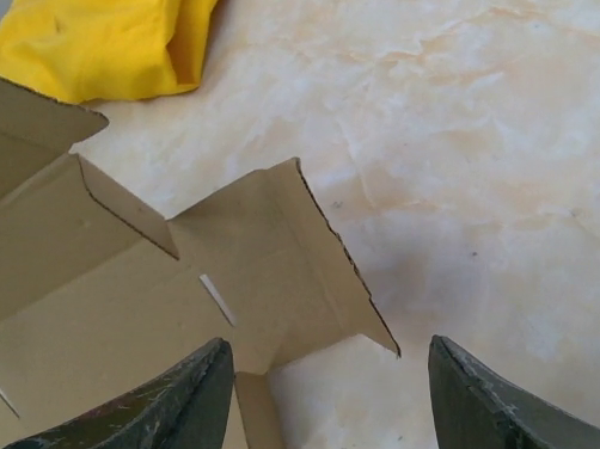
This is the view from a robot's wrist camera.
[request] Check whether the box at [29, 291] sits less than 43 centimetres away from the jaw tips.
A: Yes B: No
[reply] A: Yes
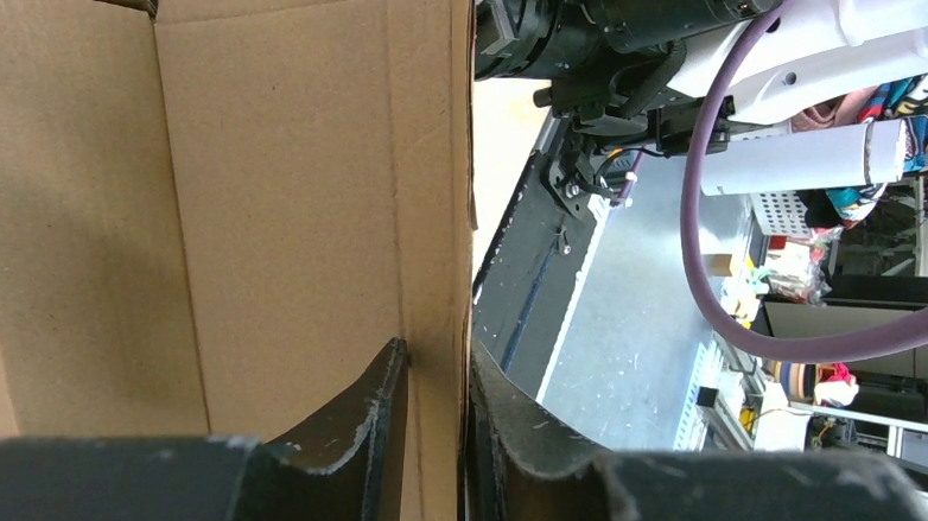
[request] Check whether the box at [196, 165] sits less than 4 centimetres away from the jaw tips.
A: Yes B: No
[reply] B: No
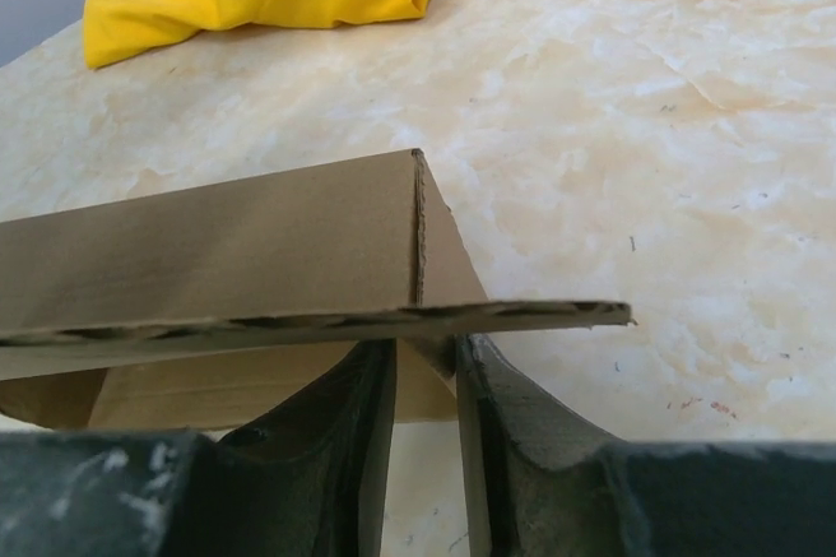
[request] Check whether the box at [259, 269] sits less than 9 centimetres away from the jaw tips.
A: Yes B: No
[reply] A: Yes
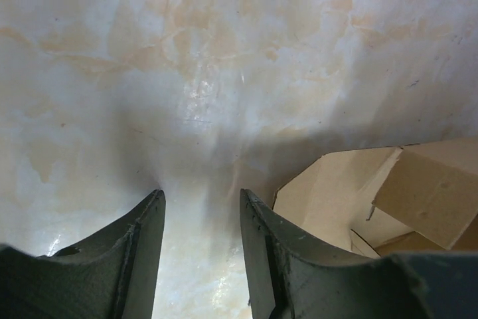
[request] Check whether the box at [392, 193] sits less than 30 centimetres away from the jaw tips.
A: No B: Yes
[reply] B: Yes
